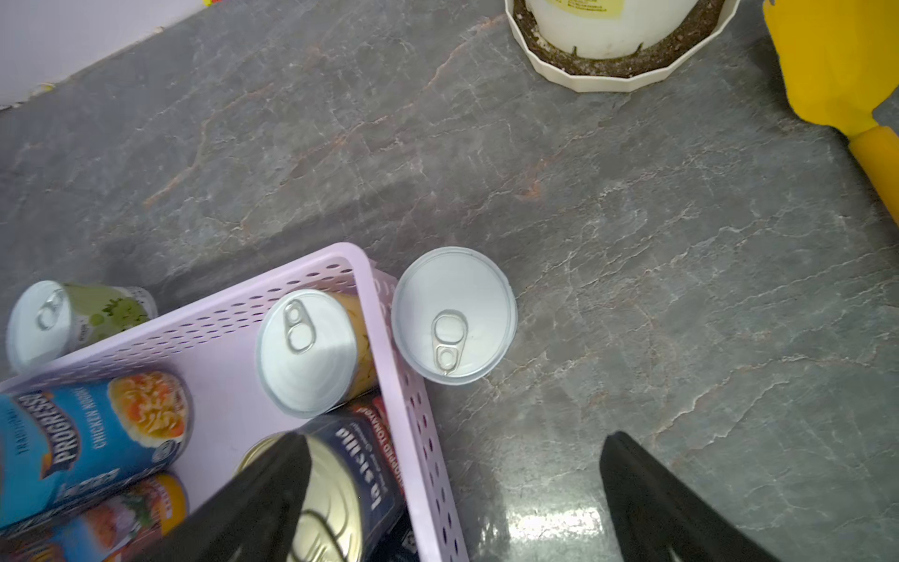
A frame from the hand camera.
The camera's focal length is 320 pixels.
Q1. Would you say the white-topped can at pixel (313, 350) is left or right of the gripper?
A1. left

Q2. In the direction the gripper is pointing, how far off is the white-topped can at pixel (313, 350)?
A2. 3.7 inches

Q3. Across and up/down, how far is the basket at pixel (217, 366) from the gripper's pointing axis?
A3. left: 8.4 inches, then down: 4.3 inches

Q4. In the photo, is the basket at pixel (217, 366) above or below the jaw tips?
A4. above

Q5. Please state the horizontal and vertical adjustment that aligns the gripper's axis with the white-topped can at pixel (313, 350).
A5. left: 3.4 inches, then down: 1.6 inches

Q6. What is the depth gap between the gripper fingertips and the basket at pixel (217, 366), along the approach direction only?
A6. 6.2 inches

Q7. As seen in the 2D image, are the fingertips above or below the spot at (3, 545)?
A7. above

